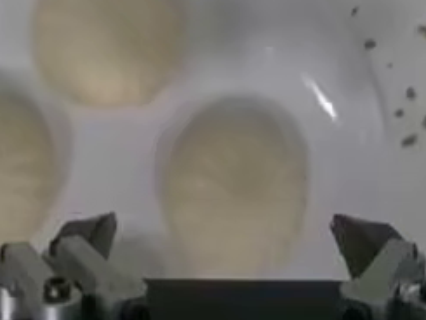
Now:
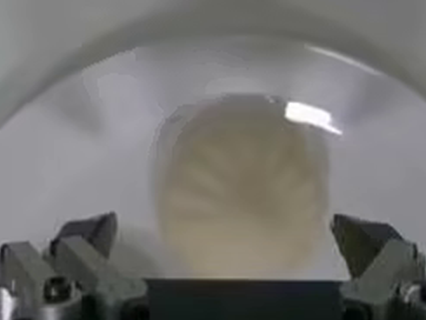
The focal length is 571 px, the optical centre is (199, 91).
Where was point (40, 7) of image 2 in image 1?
out of view
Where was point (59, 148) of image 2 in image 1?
out of view
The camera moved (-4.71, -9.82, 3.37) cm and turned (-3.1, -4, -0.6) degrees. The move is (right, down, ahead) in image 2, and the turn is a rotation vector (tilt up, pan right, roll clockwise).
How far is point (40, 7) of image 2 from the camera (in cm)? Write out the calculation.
Match in image 1: out of view, so can't triangulate
Depth by eye ≈ 28.8 cm
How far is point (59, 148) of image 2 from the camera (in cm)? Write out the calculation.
Match in image 1: out of view, so can't triangulate
Depth by eye ≈ 27.0 cm
